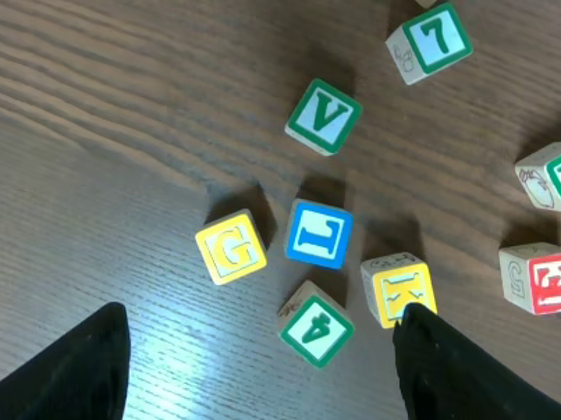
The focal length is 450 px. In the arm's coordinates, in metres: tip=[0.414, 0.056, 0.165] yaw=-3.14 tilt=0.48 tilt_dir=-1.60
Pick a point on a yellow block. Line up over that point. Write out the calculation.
Yellow block: pixel (230, 244)
Going straight down, the gripper lands at: (252, 241)
Error right in the image ≈ -0.012 m
Error up in the image ≈ -0.002 m
Image right, in the arm's axes = (cos(yaw), sin(yaw)) = (cos(-3.14), sin(-3.14)) = (-1.000, -0.002)
Image up, in the arm's axes = (-sin(yaw), cos(yaw)) = (0.002, -1.000)
Move = error right * image right + error up * image up = -0.012 * (-1.000, -0.002) + (-0.002) * (0.002, -1.000) = (0.012, 0.002) m
Goal = tip + move = (0.414, 0.056) + (0.012, 0.002) = (0.426, 0.058) m
Distance to move = sqrt(0.012^2 + 0.002^2) = 0.012 m
Lined up to begin with (within 0.02 m)? 0.012 < 0.02, so yes
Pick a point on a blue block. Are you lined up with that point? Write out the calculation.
Blue block: pixel (319, 232)
Going straight down, the gripper lands at: (252, 241)
Error right in the image ≈ 0.034 m
Error up in the image ≈ 0.005 m
Image right, in the arm's axes = (cos(yaw), sin(yaw)) = (cos(-3.14), sin(-3.14)) = (-1.000, -0.002)
Image up, in the arm's axes = (-sin(yaw), cos(yaw)) = (0.002, -1.000)
Move = error right * image right + error up * image up = 0.034 * (-1.000, -0.002) + 0.005 * (0.002, -1.000) = (-0.034, -0.005) m
Goal = tip + move = (0.414, 0.056) + (-0.034, -0.005) = (0.380, 0.051) m
Distance to move = sqrt((-0.034)^2 + (-0.005)^2) = 0.034 m
Lined up (within 0.02 m)? 0.034 >= 0.02, so no
